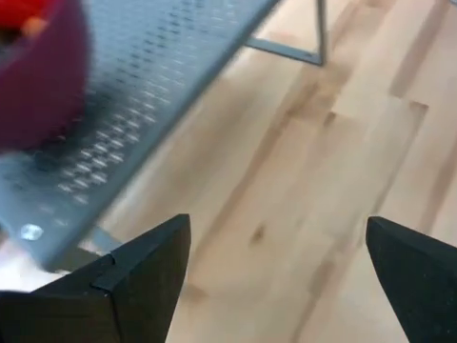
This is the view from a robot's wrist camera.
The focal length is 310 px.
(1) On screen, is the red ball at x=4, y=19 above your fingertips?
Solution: Yes.
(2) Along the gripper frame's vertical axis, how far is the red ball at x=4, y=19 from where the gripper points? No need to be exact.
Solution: You'd move 8 centimeters up.
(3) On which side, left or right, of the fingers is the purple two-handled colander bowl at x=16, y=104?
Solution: From what I can see, left.
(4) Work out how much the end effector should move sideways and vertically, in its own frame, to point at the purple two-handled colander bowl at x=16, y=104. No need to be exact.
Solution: Go 12 centimeters left and 4 centimeters up.
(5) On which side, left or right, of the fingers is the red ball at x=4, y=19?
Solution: From what I can see, left.
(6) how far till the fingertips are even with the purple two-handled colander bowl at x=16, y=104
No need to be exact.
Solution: Estimated 5 centimeters.
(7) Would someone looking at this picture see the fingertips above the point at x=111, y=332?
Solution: Yes.
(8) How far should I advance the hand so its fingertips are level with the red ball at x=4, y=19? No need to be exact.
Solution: 9 centimeters along the approach axis.
